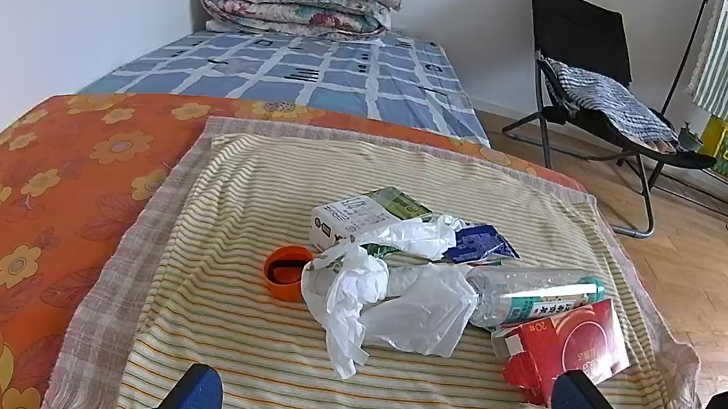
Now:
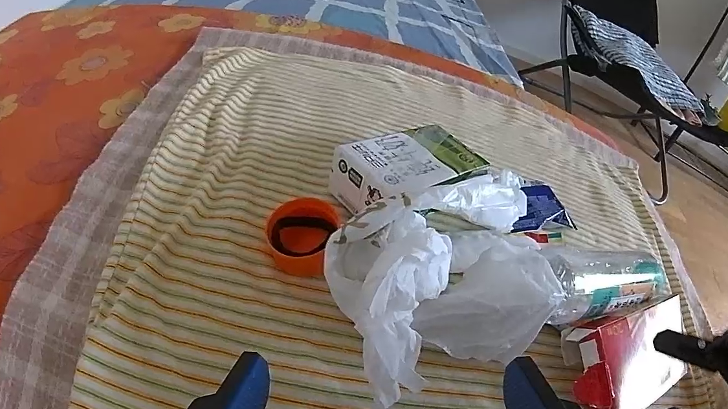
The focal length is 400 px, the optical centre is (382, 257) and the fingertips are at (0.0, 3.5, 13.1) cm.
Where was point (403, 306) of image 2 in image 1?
[350, 305]
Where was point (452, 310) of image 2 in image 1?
[390, 312]
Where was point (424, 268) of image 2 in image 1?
[363, 279]
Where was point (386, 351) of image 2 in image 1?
[340, 336]
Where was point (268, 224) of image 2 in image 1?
[265, 266]
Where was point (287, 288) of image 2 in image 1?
[279, 309]
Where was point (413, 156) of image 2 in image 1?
[370, 211]
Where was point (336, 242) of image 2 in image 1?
[307, 270]
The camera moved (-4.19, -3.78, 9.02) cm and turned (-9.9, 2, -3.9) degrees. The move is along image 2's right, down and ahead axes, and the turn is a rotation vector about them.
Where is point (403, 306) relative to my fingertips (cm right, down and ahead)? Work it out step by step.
Same point in image 1: (350, 305)
Lens distortion: small
With the camera's turn undone = (350, 305) rotated by (9.9, -2, 3.9) degrees = (335, 233)
Disparity in y = 233 − 306 = -73 px
Pixels from centre = 233 − 257 = -24 px
Depth = (focal length × move down − pixels from centre × move ahead) ÷ disparity = (400 × (-3.78) − (-24) × 9.02) ÷ (-73) = (-1512 − (-216.48)) ÷ (-73) = -1295.52 ÷ (-73) = 17.7 cm
Right of the camera = (x − centre x) × depth ÷ focal length = (403 − 382) × 17.7 ÷ 400 = 0.9 cm
Down from the camera = (y − centre y) × depth ÷ focal length = (306 − 257) × 17.7 ÷ 400 = 2.2 cm
From the fingertips = (right, down, depth) − fingertips = (0.9, 2.2, 17.7) − (0.0, 3.5, 13.1) = (0.9, -1.3, 4.6) cm
If I closed now, would that point be between the fingertips? no
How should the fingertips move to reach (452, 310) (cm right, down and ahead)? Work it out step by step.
Same point in image 1: (390, 312)
Lens distortion: small
With the camera's turn undone = (390, 312) rotated by (9.9, -2, 3.9) degrees = (375, 243)
Disparity in x = 375 − 452 = -77 px
Pixels from centre = 375 − 382 = -7 px
Depth = (focal length × move right − pixels from centre × move ahead) ÷ disparity = (400 × (-4.19) − (-7) × 9.02) ÷ (-77) = (-1676 − (-63.14)) ÷ (-77) = -1612.86 ÷ (-77) = 20.9 cm
Right of the camera = (x − centre x) × depth ÷ focal length = (452 − 382) × 20.9 ÷ 400 = 3.7 cm
Down from the camera = (y − centre y) × depth ÷ focal length = (310 − 257) × 20.9 ÷ 400 = 2.8 cm
From the fingertips = (right, down, depth) − fingertips = (3.7, 2.8, 20.9) − (0.0, 3.5, 13.1) = (3.7, -0.7, 7.8) cm
If I closed now, would that point be between the fingertips? no
